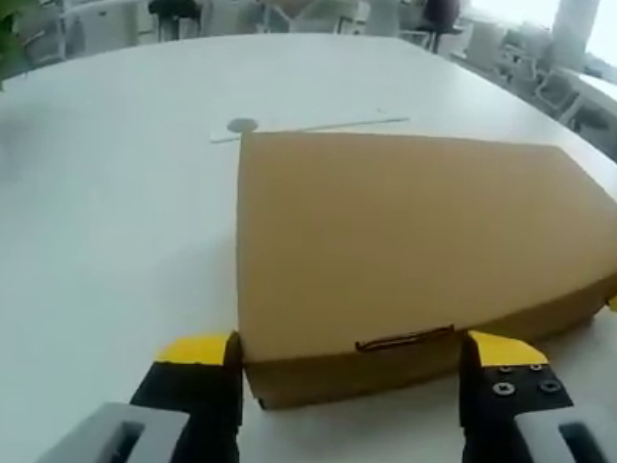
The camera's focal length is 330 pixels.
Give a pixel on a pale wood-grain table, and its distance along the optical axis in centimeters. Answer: There isn't a pale wood-grain table in this view.
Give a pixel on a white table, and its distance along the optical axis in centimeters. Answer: [60, 235], 25 cm
